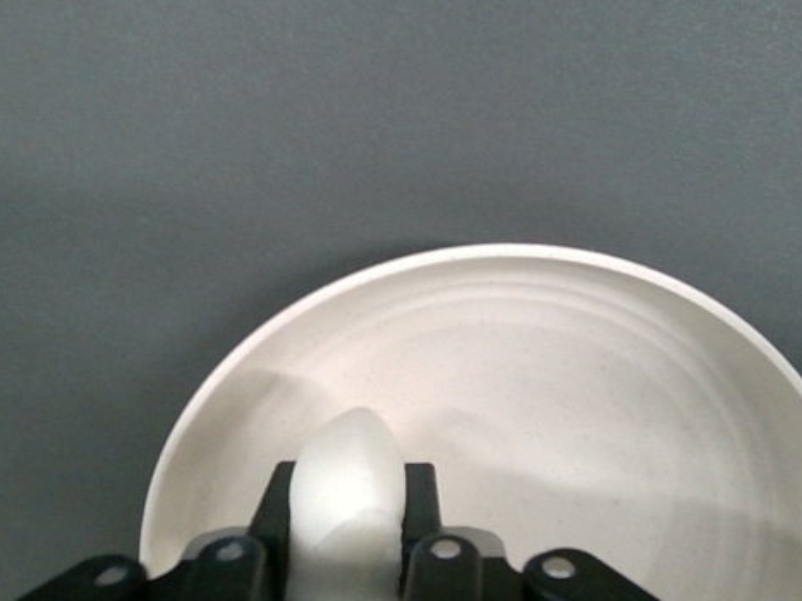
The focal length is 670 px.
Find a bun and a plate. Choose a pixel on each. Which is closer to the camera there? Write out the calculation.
Bun: pixel (344, 522), depth ≈ 12.5 cm
Plate: pixel (615, 392), depth ≈ 19.6 cm
Compare the depths: 12.5 < 19.6
Closer to the camera: bun
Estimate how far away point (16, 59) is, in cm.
18.0
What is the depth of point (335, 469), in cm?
13.3
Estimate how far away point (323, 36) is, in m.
0.177
